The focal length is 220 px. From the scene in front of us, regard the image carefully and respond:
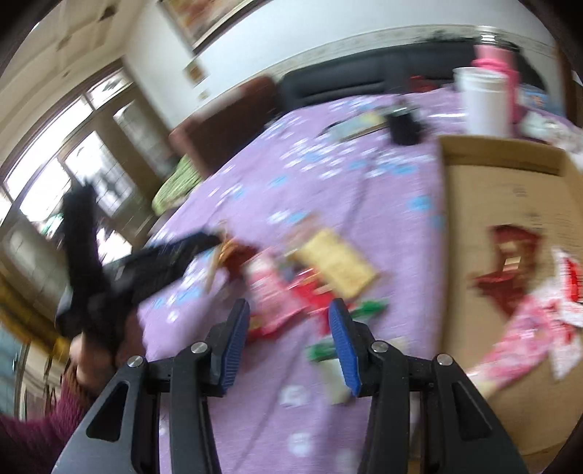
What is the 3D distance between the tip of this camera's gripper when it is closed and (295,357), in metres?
0.060

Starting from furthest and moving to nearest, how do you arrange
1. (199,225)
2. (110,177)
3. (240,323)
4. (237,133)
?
(110,177) > (237,133) > (199,225) > (240,323)

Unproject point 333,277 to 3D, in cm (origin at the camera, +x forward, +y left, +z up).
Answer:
(17.9, -3.6, -2.6)

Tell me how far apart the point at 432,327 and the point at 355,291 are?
0.067m

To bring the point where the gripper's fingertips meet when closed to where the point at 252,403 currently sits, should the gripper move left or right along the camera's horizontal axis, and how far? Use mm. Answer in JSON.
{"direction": "left", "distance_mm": 31}

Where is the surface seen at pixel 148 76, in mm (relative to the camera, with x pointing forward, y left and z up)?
(1997, 2000, 2379)

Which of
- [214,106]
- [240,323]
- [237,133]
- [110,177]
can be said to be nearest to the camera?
[240,323]

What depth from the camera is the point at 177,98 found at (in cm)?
220.8

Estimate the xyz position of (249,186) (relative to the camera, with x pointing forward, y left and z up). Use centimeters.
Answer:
(39.6, 7.4, 10.8)

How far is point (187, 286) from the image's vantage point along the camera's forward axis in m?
0.284

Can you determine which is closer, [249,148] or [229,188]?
[229,188]

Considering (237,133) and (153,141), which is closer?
(237,133)

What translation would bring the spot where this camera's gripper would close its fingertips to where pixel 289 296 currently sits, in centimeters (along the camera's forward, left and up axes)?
(5.6, 0.1, -0.7)

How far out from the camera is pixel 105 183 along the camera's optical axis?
2.171 m

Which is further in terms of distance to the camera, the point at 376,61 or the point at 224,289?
the point at 376,61

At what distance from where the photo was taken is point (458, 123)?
0.254 m

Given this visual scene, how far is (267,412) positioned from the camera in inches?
5.33

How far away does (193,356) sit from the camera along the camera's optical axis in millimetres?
69

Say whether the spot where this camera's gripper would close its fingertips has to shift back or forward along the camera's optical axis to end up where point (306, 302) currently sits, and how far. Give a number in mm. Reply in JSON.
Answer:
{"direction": "forward", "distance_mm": 45}

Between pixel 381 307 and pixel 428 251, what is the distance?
0.064 metres

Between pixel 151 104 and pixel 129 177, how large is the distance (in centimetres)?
116.4

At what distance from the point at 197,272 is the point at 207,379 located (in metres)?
0.253

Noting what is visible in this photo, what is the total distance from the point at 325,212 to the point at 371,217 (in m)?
0.057

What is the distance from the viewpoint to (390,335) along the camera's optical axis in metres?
0.139

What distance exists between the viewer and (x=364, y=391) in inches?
2.44

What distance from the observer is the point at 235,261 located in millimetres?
248

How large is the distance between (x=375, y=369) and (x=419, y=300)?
100mm
